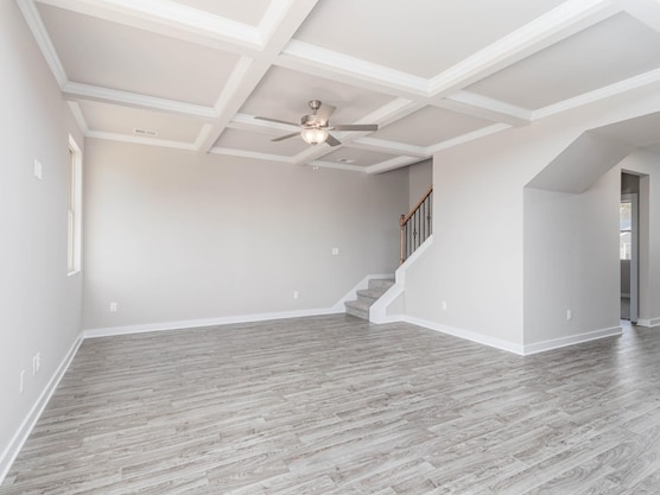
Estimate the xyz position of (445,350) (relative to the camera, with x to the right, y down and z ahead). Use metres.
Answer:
(1.45, 1.29, 4.60)

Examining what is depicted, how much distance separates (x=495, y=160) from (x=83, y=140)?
5.51m

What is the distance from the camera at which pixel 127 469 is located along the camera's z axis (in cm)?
212

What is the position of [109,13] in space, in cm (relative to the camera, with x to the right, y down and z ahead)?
(-139, -148, 228)

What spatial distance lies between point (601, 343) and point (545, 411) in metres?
2.76

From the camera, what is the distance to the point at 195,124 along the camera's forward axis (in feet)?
15.3

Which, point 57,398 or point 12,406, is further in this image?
point 57,398

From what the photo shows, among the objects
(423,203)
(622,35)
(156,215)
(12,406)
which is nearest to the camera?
(12,406)

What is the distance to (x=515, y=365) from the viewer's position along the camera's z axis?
13.4 ft

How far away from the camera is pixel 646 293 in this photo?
5.95 metres

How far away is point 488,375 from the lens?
3738 millimetres

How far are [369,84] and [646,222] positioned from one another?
5.57m

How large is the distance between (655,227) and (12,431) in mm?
8318

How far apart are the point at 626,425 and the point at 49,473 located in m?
3.85

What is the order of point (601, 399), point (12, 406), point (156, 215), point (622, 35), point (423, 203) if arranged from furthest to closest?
1. point (423, 203)
2. point (156, 215)
3. point (601, 399)
4. point (622, 35)
5. point (12, 406)

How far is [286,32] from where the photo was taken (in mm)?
2475

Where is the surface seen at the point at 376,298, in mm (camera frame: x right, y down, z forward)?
(845, 922, 6620)

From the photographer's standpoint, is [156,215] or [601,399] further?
[156,215]

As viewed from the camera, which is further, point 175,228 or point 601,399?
point 175,228

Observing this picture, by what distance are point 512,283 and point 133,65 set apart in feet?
15.4

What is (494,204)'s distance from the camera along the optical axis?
4825 millimetres

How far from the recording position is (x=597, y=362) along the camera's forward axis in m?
4.16

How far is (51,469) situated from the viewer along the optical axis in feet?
6.88
